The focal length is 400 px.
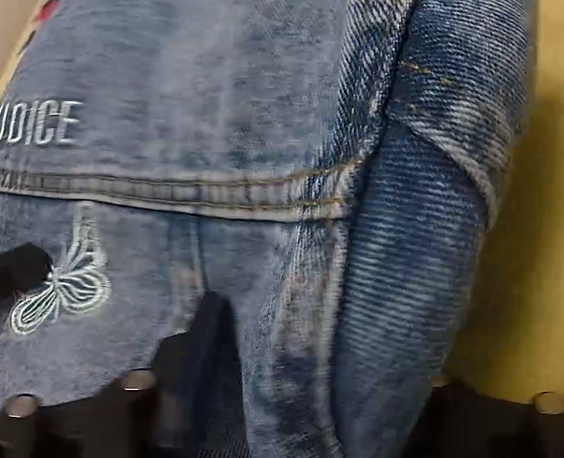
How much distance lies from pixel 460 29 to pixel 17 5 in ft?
5.45

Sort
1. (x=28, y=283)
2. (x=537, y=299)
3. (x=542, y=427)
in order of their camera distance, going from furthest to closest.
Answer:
(x=28, y=283) > (x=537, y=299) > (x=542, y=427)

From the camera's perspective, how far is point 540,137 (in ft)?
0.32

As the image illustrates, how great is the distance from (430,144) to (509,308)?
0.06 m

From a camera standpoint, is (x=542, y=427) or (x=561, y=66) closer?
(x=542, y=427)

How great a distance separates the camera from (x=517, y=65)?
6.3 centimetres

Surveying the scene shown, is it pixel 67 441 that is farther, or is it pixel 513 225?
pixel 513 225

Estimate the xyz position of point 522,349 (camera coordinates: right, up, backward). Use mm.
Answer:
(61, -32, -88)

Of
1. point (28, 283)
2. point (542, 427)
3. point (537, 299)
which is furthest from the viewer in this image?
point (28, 283)

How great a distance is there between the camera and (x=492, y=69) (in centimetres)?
6.3

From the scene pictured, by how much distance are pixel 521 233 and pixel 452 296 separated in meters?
0.04

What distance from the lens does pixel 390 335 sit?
0.232ft

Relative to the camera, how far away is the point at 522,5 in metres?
0.06

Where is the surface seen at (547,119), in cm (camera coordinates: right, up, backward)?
(7.8, 3.1, -9.7)

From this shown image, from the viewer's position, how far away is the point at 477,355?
9.4cm

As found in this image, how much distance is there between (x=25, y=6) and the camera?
1.13 metres

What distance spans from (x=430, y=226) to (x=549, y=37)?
9.3 cm

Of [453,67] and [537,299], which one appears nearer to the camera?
[453,67]

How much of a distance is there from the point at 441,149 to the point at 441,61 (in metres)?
0.02

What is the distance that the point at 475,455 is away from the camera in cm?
5.6

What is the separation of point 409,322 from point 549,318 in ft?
0.16

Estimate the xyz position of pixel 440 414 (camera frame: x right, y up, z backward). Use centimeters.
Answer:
(3.1, -3.8, -7.1)

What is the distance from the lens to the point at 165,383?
0.263 ft
